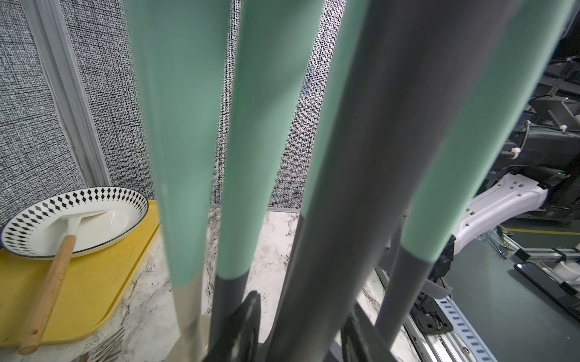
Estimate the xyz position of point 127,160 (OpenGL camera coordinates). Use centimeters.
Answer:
(-44.3, 6.0, -53.0)

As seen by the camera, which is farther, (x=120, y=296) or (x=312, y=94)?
(x=312, y=94)

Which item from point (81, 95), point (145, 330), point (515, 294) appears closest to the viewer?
point (145, 330)

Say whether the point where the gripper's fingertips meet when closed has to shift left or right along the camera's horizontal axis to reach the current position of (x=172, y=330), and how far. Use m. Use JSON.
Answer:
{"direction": "left", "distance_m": 0.185}

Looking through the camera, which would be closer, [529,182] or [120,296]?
[120,296]

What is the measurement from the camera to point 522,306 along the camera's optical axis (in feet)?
1.535

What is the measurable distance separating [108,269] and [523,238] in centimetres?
118.1

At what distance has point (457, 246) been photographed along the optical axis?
0.363 metres

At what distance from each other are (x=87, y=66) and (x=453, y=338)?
89.0cm

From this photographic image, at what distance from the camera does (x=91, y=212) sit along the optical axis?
42.4cm

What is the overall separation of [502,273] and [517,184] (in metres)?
0.319

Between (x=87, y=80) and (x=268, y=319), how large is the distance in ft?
1.959

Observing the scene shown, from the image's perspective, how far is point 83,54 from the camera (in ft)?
1.378

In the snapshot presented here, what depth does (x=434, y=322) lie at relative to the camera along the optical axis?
1.260 ft

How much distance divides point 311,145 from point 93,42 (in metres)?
0.518

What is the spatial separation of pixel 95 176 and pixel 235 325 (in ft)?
2.184

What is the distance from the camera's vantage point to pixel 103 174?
1.726ft

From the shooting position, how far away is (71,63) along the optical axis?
41.6cm

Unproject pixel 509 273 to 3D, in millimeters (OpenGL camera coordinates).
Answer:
(583, -227, -553)

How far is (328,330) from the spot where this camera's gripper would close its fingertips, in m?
0.039

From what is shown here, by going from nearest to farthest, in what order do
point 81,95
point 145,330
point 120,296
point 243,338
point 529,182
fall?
point 243,338
point 145,330
point 120,296
point 529,182
point 81,95

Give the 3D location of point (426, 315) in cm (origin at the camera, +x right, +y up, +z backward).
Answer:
(25.3, -23.8, -39.4)

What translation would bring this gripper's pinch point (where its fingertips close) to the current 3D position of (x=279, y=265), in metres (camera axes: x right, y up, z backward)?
(-0.037, -0.111, -0.339)

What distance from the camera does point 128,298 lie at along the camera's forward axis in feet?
1.056

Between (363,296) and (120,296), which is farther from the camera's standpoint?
(363,296)

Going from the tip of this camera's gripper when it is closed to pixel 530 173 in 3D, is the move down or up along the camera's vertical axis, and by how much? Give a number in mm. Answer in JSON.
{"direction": "up", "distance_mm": 71}

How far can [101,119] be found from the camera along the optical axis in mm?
479
